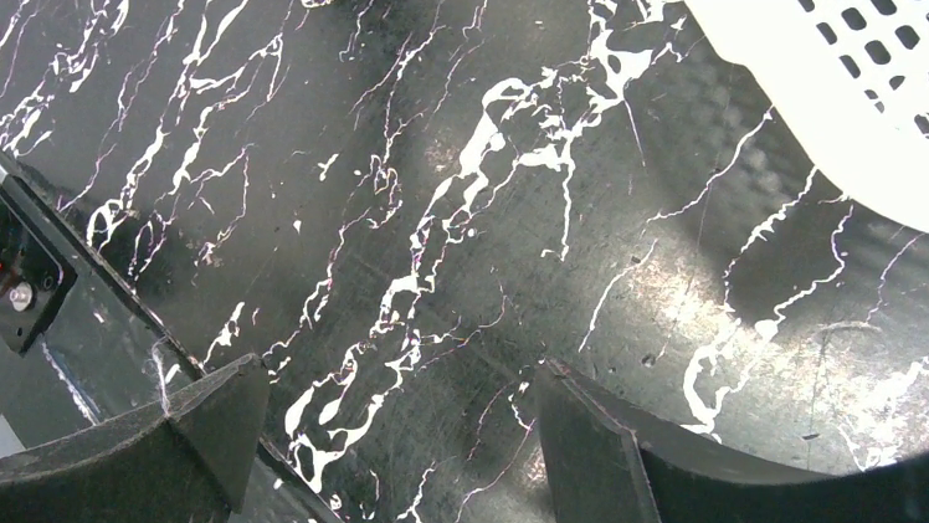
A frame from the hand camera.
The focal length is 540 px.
| the white perforated plastic basket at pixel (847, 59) offset left or right of the fingertips (cm; count right as positive) | 16.4 |
| depth to the white perforated plastic basket (cm) | 19.6 |
